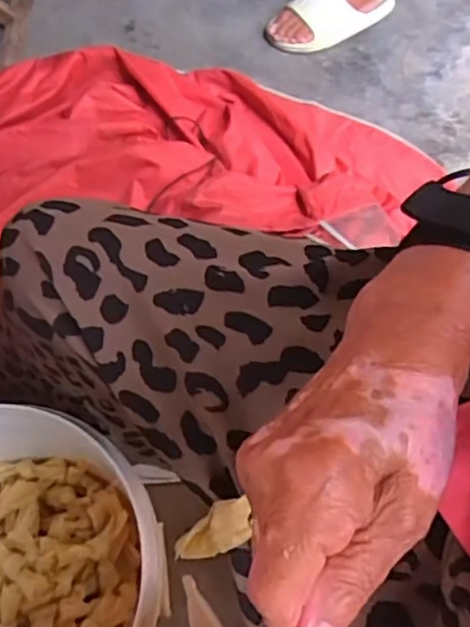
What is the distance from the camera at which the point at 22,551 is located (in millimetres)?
611

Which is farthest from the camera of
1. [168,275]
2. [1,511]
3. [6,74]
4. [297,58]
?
[297,58]

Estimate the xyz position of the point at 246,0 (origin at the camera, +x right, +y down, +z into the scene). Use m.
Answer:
(0.022, -0.604, 1.187)

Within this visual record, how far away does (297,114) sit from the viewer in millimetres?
1038

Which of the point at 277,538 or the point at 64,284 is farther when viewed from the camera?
the point at 64,284

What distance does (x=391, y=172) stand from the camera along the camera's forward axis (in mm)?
989

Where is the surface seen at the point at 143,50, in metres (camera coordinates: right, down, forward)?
(-0.167, -0.480, 1.130)

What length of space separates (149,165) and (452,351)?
2.464 ft

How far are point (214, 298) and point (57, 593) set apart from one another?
35.6 cm

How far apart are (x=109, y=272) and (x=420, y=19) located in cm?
102.3

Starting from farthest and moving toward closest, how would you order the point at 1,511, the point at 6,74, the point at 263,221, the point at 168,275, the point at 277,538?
the point at 6,74
the point at 263,221
the point at 1,511
the point at 168,275
the point at 277,538

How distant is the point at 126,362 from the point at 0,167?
712mm

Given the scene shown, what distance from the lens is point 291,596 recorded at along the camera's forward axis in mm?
210

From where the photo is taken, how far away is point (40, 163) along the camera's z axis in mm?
977

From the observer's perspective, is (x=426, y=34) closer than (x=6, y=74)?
No

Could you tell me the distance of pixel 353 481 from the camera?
204 millimetres

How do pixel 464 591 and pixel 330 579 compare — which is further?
pixel 464 591

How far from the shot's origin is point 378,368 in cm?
23.4

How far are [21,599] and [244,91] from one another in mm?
797

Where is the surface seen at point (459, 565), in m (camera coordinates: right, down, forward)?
(0.103, 0.114, 0.311)

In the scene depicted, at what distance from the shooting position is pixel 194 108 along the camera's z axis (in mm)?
1026

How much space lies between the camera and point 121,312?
37.8 cm

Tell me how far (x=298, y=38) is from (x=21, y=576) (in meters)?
0.931
